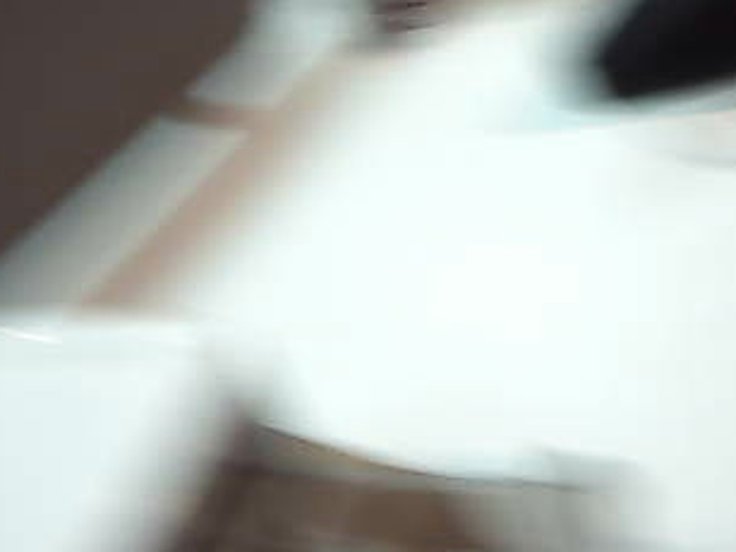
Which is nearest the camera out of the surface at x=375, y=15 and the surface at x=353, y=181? The surface at x=353, y=181.
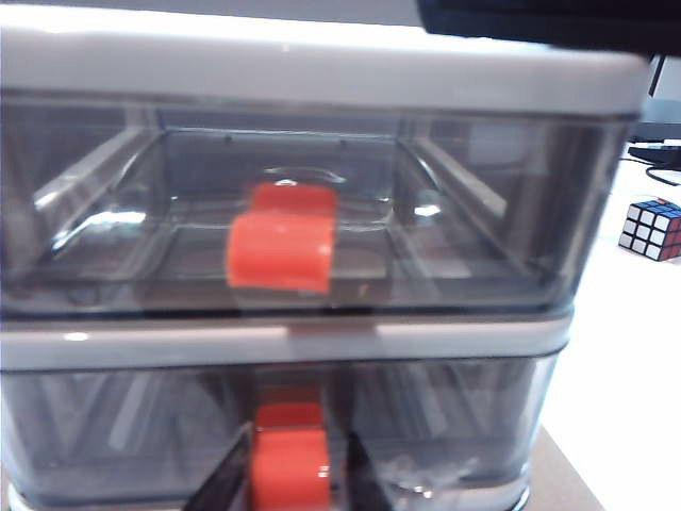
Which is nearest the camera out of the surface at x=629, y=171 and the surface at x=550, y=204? The surface at x=550, y=204.
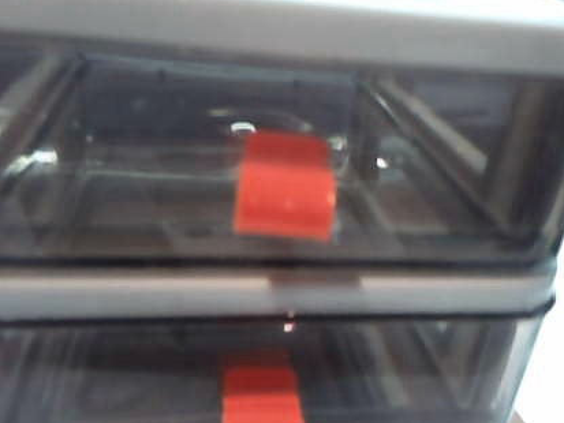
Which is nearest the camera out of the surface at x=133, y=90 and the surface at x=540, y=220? The surface at x=133, y=90.
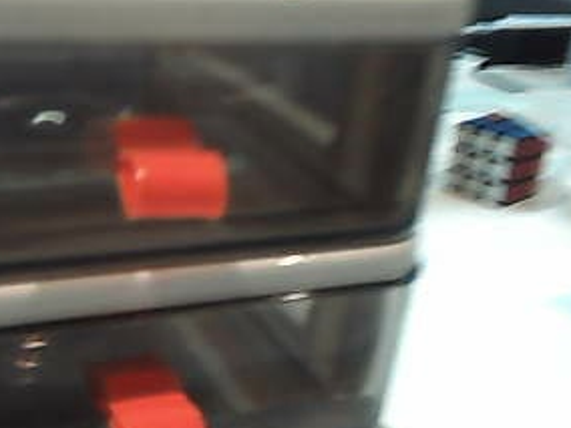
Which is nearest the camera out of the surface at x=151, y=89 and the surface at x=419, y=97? The surface at x=151, y=89.
